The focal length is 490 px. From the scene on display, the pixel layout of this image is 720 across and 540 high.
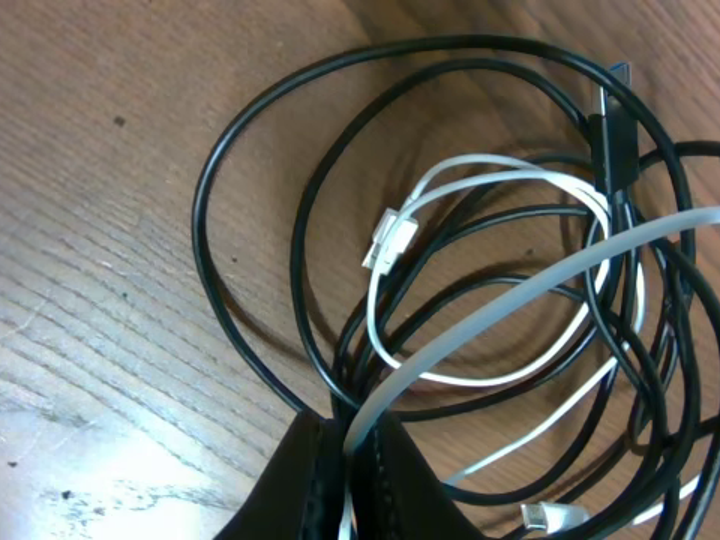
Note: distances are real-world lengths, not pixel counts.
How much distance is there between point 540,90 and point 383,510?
0.654 ft

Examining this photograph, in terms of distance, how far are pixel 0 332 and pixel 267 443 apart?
107 millimetres

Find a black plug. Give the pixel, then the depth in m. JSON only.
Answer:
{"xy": [614, 143], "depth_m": 0.195}

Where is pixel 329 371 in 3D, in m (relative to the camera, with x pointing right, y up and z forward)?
(-0.013, -0.041, 0.196)

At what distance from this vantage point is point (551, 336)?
0.227m

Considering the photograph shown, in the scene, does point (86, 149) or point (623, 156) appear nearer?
point (86, 149)

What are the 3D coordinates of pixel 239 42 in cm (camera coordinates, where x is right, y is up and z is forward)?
(-4.5, 8.5, 18.0)

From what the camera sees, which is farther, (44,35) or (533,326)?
(533,326)

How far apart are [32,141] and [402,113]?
13.7cm

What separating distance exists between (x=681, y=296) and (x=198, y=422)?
200 mm

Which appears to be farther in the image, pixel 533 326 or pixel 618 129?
pixel 533 326

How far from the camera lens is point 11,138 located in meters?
0.165

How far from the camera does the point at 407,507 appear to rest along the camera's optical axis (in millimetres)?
59

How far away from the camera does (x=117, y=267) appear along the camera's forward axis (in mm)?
177

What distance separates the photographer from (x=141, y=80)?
173mm

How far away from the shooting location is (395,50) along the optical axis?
0.633 ft

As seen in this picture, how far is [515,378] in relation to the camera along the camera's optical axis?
8.81 inches

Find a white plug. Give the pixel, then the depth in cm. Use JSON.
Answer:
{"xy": [392, 237], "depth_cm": 19.8}

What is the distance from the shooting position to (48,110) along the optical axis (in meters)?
0.167
